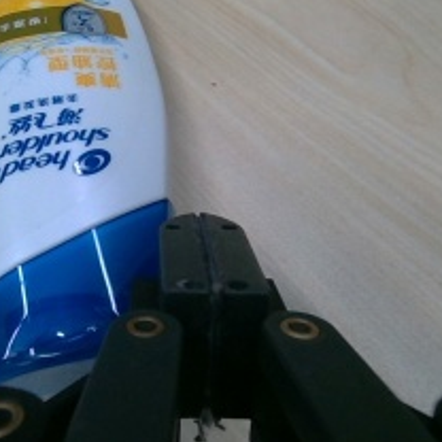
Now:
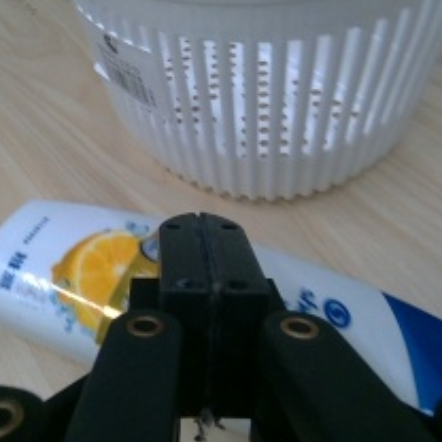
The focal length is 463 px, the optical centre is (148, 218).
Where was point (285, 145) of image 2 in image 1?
out of view
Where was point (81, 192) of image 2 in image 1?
out of view
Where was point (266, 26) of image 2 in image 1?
out of view
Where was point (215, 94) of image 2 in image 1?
out of view
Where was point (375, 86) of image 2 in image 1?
out of view
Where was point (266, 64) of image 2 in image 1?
out of view
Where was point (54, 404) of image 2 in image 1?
on the gripper
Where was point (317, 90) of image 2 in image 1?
out of view
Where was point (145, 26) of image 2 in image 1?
out of view
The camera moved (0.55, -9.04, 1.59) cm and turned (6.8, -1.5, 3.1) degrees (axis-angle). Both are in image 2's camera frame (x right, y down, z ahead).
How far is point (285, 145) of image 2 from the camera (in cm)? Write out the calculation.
Match in image 1: out of view, so can't triangulate
Depth ≈ 16.7 cm
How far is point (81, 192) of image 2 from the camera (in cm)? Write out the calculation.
Match in image 1: out of view, so can't triangulate
Depth ≈ 22.2 cm
